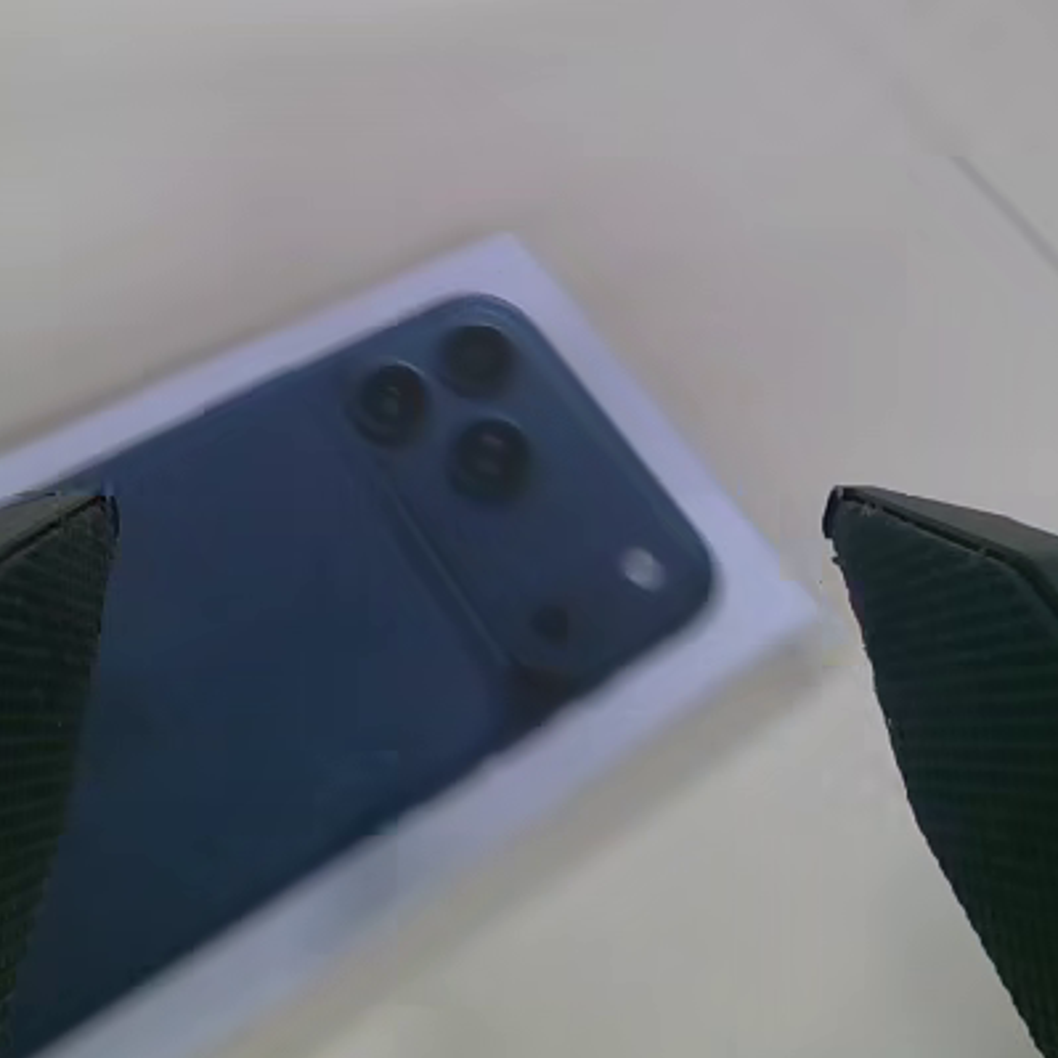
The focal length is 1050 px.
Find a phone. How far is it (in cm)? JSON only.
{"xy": [388, 558], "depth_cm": 17.5}
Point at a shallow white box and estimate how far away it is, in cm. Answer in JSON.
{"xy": [287, 942], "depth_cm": 14.8}
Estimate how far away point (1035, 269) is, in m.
0.24
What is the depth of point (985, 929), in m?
0.08
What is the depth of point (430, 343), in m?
0.20
